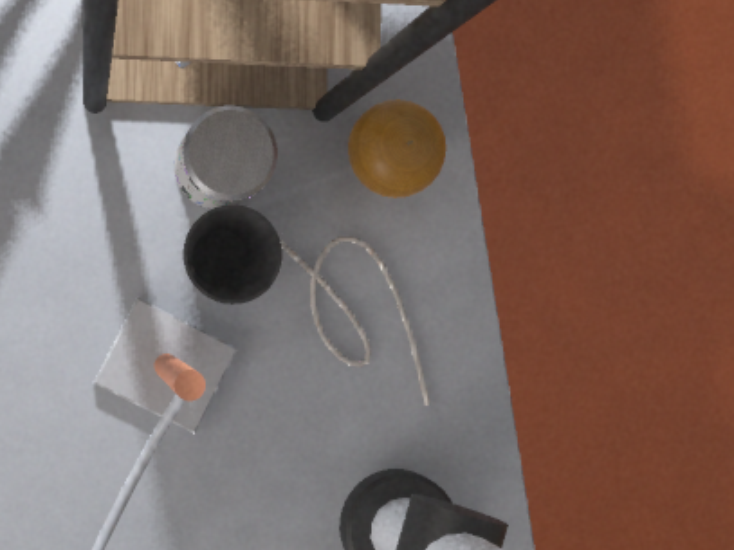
### Give me the range from the camera to the spot at (x=44, y=421). Use cm.
104.3 cm

### How far is the spot at (x=217, y=215) away from the spot at (x=334, y=98) in cm?
13.2 cm

### Find the distance between the cup at (x=233, y=255) and the camera. Use cm.
107.7 cm

### In this photo, does the spot at (x=183, y=71) lie less than 48 cm from the point the shot was taken from? True or false?
false

### If I'm looking through this camera, how far away is the can at (x=226, y=157) in cm?
97.1 cm

### Figure out whether the spot at (x=487, y=94) or the spot at (x=217, y=215) is nearer the camera.
the spot at (x=217, y=215)

